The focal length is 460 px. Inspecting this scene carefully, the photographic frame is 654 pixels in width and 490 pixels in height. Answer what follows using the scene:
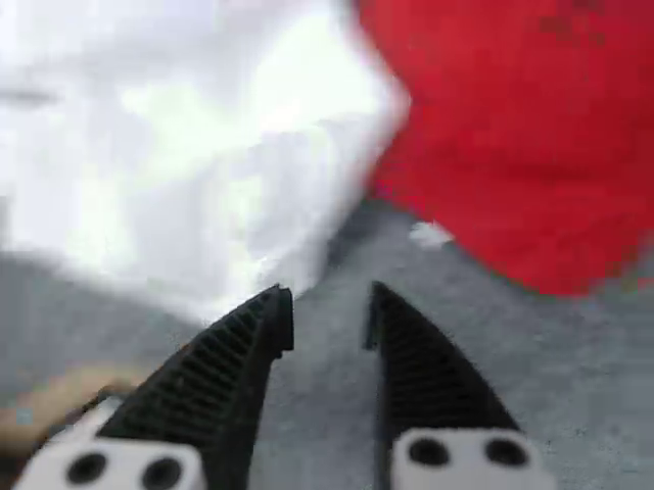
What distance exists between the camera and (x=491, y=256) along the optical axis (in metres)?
0.226

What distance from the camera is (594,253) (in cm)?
23.2

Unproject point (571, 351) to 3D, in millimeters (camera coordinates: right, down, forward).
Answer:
(129, 58, 241)

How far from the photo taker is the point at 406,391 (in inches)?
3.60

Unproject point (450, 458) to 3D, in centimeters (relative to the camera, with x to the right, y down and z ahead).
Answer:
(2.0, 3.5, 7.3)

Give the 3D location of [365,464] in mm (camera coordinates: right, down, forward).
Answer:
(21, 110, 226)

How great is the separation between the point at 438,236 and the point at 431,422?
148mm

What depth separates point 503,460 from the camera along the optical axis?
0.245 feet

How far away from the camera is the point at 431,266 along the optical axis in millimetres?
223

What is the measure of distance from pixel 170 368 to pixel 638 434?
26.4 cm

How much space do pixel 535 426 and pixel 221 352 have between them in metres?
0.201

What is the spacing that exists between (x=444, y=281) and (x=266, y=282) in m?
0.086

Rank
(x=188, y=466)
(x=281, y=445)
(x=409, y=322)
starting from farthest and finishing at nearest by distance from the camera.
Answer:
(x=281, y=445) > (x=409, y=322) > (x=188, y=466)

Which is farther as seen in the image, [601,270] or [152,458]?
[601,270]

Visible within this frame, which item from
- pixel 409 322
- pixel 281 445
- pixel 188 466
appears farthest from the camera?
pixel 281 445

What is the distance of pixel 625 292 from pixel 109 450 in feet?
0.844

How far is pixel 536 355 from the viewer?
0.237 meters

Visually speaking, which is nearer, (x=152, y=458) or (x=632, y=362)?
(x=152, y=458)

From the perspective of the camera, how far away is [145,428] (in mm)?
85

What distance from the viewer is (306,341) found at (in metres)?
0.215

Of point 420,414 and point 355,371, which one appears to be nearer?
point 420,414

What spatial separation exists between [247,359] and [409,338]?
3.7 cm

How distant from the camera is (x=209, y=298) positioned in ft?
0.671
